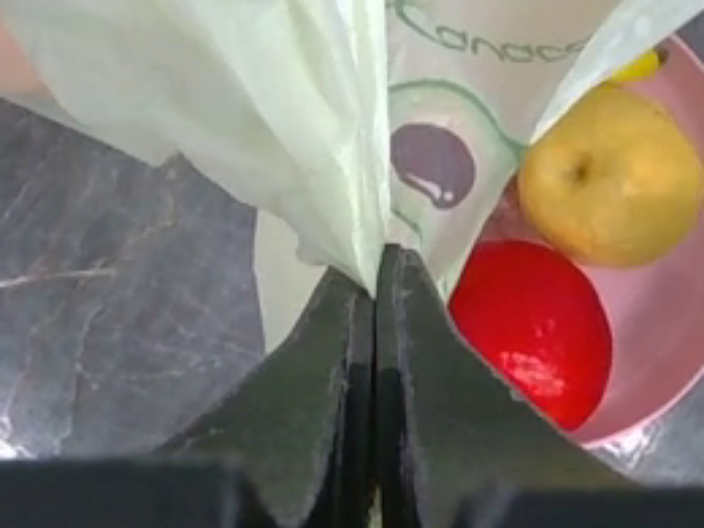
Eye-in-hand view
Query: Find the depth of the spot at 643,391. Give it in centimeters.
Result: 46.5
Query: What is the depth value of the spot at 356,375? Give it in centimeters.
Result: 10.2
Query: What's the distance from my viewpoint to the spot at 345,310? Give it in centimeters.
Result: 11.7
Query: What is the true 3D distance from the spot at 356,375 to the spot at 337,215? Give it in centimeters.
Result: 3.7
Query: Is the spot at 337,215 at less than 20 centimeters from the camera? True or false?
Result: true
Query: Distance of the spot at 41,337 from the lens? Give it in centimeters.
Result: 42.0
